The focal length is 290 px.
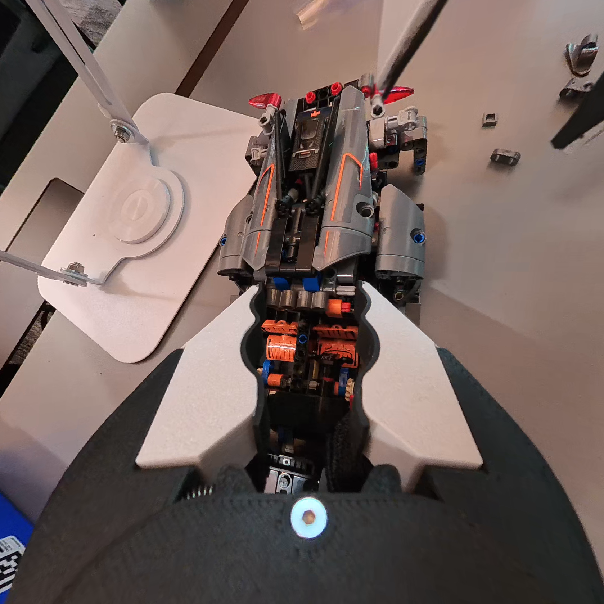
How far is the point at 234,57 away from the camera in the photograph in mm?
283

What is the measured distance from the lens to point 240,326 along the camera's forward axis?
0.10 metres

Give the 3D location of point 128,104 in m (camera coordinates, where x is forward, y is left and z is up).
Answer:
(0.317, 0.178, 0.203)

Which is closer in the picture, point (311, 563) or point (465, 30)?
point (311, 563)

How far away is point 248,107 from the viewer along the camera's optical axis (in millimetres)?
262

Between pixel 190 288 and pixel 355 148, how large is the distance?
0.512 feet

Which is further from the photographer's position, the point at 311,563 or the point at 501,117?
the point at 501,117

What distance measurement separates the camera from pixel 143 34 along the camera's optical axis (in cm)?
33.9

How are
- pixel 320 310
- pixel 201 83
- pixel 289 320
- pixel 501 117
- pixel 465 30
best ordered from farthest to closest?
1. pixel 201 83
2. pixel 465 30
3. pixel 501 117
4. pixel 289 320
5. pixel 320 310

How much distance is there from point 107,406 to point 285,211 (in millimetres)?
210

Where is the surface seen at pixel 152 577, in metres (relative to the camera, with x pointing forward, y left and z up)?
(0.041, 0.022, -0.041)

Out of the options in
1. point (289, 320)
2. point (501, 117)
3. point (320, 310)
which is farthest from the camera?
point (501, 117)

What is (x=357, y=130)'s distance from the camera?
0.15 meters

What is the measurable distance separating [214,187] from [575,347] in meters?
0.27

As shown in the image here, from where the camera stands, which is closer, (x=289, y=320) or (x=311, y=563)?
(x=311, y=563)

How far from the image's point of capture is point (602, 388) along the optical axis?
5.45 inches

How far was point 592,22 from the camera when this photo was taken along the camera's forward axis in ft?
0.61

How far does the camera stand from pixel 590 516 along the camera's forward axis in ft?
0.42

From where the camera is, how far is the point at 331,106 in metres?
0.15

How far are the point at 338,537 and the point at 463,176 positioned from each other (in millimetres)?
211

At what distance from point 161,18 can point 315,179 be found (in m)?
0.35

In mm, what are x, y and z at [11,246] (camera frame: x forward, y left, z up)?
(319, 305, 57)

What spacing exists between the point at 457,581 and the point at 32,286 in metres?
0.39
